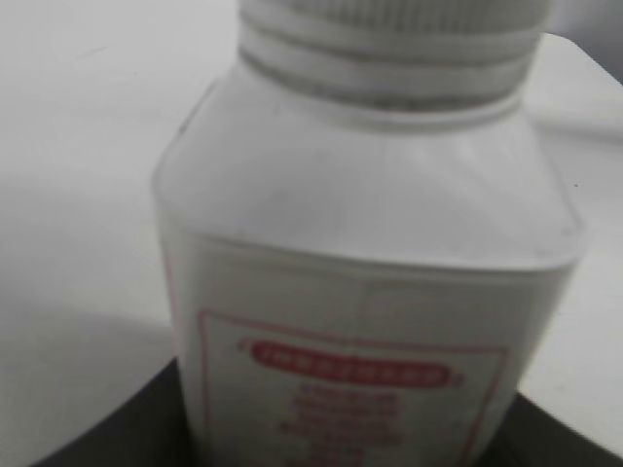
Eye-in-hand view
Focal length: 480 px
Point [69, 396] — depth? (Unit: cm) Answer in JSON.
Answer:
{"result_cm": 14.4}
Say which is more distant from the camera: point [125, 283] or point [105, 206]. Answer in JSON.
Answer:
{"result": "point [105, 206]"}
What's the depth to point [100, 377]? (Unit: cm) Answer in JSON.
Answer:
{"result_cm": 15.0}
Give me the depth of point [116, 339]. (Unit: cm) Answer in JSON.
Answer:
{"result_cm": 16.1}
